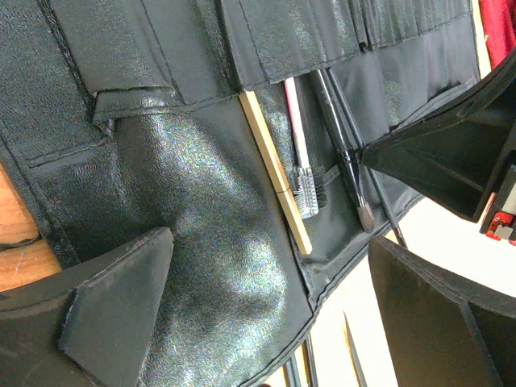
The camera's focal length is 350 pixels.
the thin brush handle at pixel <290, 88> horizontal side vs hand: Right
jaw tips to the thin brush handle at pixel <290, 88> forward along the approach axis: 9.0 centimeters
